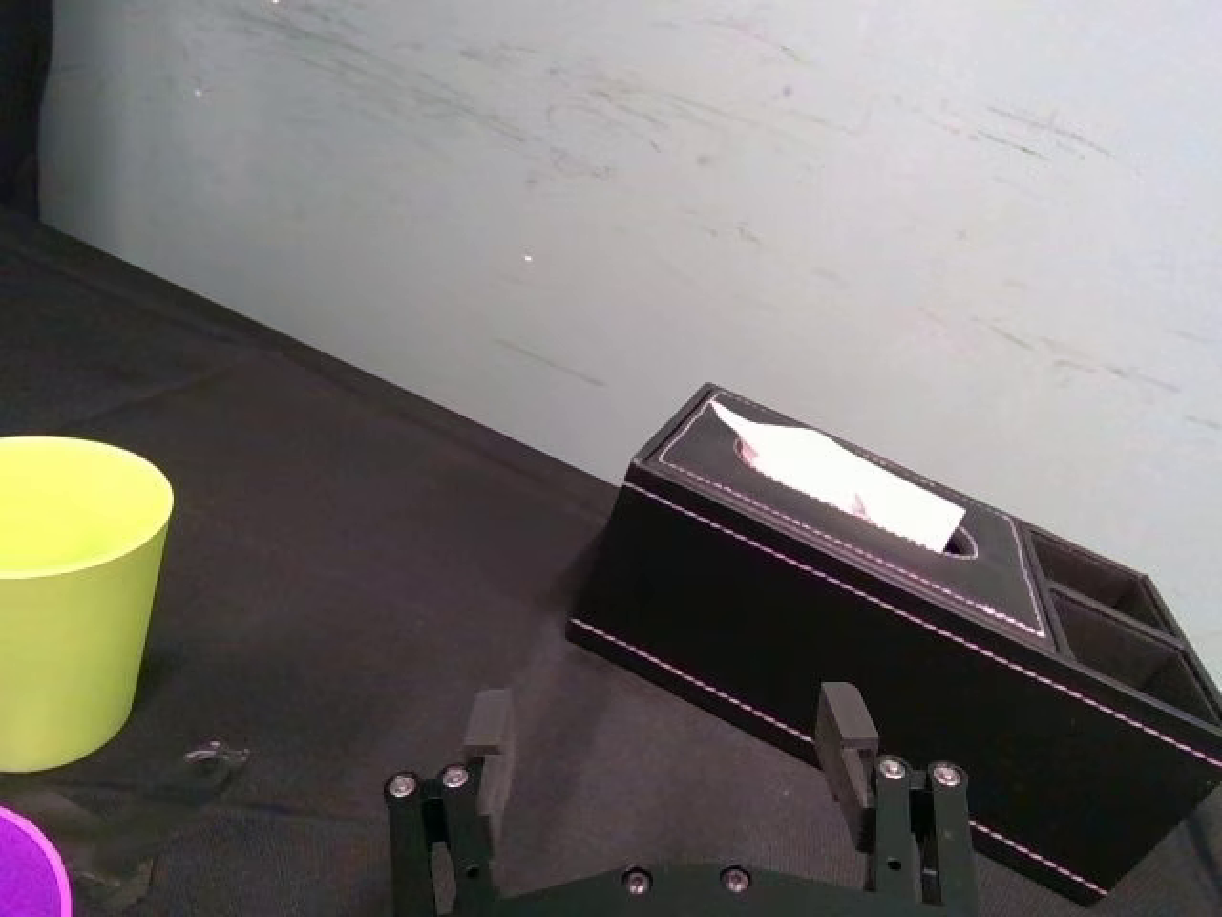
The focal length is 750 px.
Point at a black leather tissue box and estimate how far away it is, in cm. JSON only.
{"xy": [1007, 654], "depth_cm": 27.1}
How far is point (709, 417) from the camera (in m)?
0.357
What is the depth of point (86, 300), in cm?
46.7
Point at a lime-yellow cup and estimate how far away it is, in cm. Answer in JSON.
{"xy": [86, 507], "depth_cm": 22.7}
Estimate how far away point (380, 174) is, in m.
0.739
